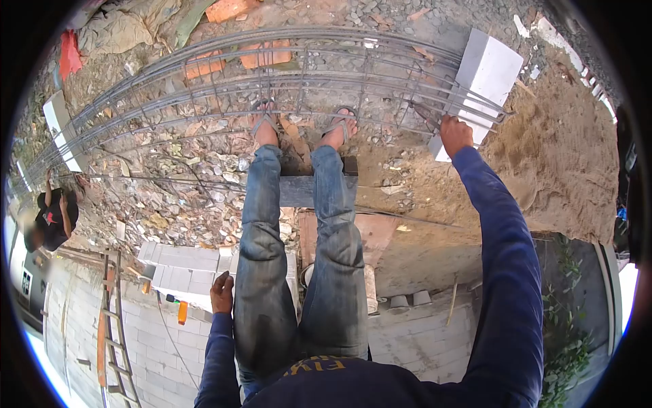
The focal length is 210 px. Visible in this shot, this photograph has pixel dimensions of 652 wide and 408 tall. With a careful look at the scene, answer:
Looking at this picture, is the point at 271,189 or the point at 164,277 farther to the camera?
the point at 164,277

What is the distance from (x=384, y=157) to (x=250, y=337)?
85.5 centimetres

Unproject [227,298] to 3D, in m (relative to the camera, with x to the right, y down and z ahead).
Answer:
(-0.256, 0.219, 0.478)

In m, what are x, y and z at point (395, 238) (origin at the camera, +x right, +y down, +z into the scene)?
(0.466, 0.148, 1.296)

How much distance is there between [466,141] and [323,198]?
452mm

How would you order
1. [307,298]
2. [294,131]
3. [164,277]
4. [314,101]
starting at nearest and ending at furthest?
[307,298]
[314,101]
[294,131]
[164,277]

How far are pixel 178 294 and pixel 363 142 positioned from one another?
1512mm

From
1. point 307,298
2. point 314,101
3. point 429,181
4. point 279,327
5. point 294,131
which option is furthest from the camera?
point 429,181

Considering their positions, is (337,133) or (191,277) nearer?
(337,133)

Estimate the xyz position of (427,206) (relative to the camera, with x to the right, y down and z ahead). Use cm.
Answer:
(60.3, -5.7, 111.2)

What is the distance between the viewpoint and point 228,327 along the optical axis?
438 mm

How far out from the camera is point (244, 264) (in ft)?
1.707

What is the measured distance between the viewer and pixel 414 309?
2.092 meters

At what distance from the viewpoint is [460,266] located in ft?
5.270

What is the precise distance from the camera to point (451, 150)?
418 mm

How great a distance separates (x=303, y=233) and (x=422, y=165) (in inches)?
31.01

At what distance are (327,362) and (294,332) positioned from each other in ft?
0.877

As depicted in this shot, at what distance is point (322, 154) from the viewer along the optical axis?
0.733 metres

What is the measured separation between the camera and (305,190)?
87.5 centimetres

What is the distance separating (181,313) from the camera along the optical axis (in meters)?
1.244

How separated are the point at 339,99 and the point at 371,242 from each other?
918 mm

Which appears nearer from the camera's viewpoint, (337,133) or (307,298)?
(307,298)

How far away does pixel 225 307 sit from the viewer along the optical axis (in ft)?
1.493
